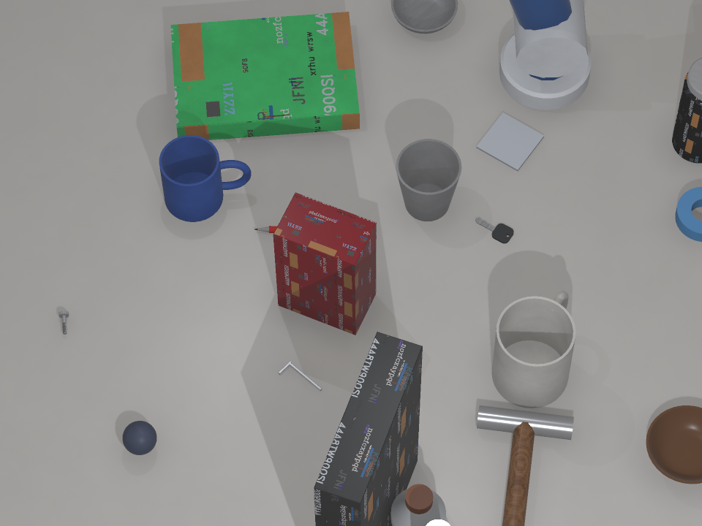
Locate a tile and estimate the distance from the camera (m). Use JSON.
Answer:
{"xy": [510, 142], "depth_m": 2.856}

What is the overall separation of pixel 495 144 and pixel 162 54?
444 millimetres

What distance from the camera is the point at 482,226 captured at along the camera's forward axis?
110.26 inches

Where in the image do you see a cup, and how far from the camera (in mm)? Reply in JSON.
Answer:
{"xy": [428, 177], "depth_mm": 2819}

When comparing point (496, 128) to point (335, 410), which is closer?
point (335, 410)

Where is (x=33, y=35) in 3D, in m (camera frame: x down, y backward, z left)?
(-0.293, -2.945, 0.409)

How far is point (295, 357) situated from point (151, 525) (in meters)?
0.269

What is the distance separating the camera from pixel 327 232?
260.0 cm

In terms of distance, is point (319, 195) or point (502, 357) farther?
point (319, 195)

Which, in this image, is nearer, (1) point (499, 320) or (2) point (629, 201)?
(1) point (499, 320)

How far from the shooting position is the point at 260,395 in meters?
2.690

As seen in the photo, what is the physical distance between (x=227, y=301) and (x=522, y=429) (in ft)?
1.290

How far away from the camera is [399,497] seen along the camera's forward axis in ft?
8.240

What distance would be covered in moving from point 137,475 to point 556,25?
737mm

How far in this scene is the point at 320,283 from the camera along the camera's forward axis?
2651mm

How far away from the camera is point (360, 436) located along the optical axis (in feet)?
7.688

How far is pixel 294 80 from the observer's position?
2.866m

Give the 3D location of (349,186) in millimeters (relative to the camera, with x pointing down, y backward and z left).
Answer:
(-94, -2830, 2)

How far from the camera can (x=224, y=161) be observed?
2.761m
